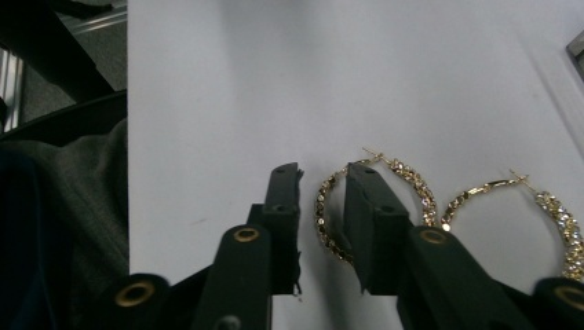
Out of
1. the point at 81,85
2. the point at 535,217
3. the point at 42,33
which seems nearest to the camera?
the point at 535,217

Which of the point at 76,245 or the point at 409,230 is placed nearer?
the point at 409,230

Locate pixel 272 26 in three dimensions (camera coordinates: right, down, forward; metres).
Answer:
(-0.010, -0.069, 0.148)

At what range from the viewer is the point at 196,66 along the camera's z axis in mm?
148

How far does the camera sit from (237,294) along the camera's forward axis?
52mm

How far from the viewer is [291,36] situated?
0.14 meters

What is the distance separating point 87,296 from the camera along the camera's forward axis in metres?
0.22

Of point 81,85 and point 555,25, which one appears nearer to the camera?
point 555,25

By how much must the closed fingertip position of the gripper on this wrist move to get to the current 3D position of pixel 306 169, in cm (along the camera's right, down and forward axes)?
(-0.3, -0.5, 1.1)

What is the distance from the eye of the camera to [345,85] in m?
0.13

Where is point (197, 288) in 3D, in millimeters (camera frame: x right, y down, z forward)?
(-20, 26, 63)

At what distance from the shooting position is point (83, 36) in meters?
1.01

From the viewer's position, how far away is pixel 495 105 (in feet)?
0.39

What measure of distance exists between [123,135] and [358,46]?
0.689 feet

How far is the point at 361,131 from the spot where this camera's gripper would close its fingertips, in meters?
0.03

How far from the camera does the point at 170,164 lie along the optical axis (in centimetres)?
13.4

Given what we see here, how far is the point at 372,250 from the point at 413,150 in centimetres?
6.3

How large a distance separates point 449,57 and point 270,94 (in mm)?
80

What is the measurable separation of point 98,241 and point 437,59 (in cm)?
25.7

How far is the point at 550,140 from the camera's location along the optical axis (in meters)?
0.11

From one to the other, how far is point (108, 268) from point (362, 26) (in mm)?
242

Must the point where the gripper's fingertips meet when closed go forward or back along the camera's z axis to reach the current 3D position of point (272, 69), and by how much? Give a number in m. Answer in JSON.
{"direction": "forward", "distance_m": 0.028}

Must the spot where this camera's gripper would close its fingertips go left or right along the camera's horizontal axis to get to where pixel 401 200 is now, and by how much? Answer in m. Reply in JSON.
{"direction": "right", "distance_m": 0.033}

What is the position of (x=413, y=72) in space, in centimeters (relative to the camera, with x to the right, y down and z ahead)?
(5.3, -4.0, 12.9)

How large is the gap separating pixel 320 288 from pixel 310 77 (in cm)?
8.9

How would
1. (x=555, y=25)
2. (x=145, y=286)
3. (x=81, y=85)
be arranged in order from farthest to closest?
(x=81, y=85) > (x=555, y=25) > (x=145, y=286)
